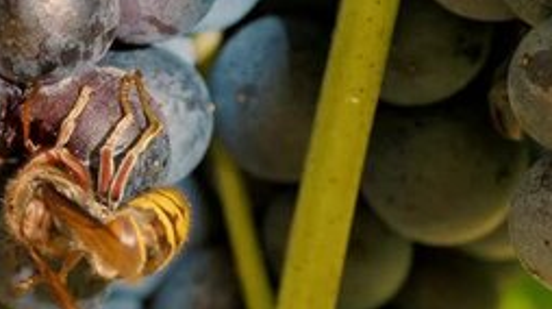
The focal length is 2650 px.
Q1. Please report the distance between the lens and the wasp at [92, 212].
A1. 8.2 in

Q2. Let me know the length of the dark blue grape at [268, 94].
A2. 0.6 in

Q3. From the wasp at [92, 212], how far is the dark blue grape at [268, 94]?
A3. 1.2 in

